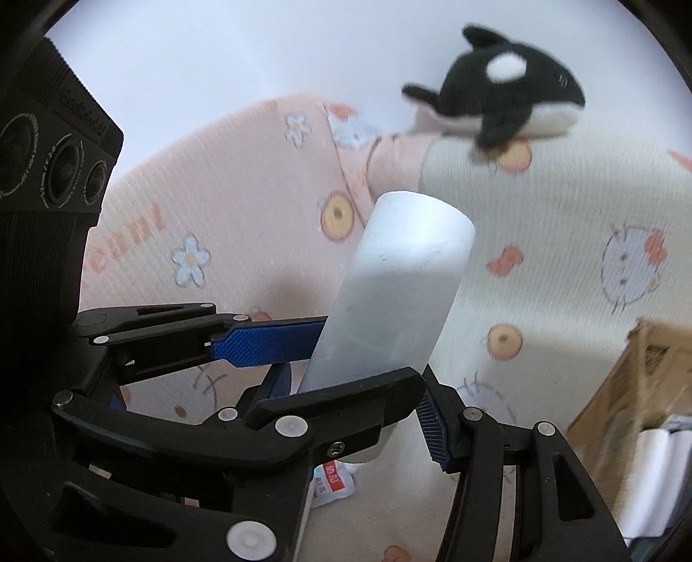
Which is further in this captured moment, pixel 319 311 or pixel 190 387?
pixel 319 311

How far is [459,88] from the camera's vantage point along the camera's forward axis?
7.66 inches

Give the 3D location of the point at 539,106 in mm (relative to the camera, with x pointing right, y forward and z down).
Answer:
(185, 158, -177)

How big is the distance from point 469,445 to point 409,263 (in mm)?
67

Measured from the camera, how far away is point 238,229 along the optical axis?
304 mm

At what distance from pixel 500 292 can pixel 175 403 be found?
430mm

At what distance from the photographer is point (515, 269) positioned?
0.29 metres

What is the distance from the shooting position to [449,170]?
0.25m

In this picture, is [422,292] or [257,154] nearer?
[422,292]

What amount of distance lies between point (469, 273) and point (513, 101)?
22.3cm

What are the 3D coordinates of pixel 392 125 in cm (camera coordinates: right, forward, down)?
(6.9, 34.8, -25.1)

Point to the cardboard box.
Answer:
(640, 389)

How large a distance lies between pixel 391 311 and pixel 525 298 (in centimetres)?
30.9

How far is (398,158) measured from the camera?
11.14 inches

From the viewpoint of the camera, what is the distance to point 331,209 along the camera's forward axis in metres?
0.34

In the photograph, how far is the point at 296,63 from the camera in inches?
12.89

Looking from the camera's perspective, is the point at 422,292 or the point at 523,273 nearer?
the point at 422,292

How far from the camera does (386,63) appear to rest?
28.8 centimetres
